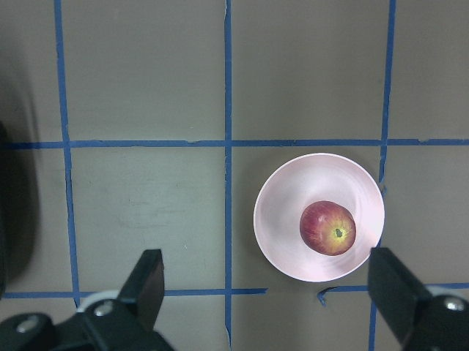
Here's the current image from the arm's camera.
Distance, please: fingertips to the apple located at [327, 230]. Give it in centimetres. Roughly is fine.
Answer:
33 centimetres away.
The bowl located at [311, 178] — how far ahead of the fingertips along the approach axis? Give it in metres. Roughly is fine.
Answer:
Approximately 0.36 metres.
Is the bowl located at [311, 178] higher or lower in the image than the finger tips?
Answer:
The bowl located at [311, 178] is higher in the image.
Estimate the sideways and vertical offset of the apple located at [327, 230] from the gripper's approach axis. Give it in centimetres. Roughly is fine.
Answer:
Shift 10 centimetres right and 10 centimetres down.
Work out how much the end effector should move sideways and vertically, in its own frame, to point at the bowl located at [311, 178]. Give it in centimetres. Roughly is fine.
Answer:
Go 9 centimetres right and 4 centimetres down.
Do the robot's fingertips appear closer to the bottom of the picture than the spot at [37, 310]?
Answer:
No.
